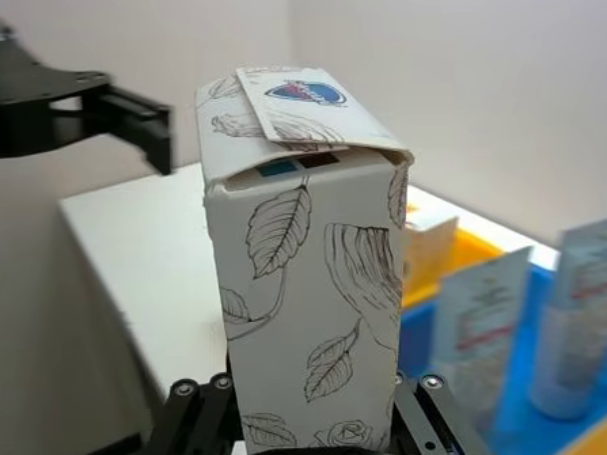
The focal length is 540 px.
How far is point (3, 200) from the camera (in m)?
0.885
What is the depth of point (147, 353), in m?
0.563
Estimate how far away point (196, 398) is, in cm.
14.9
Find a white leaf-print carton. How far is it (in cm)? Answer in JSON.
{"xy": [303, 173], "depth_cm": 9.6}
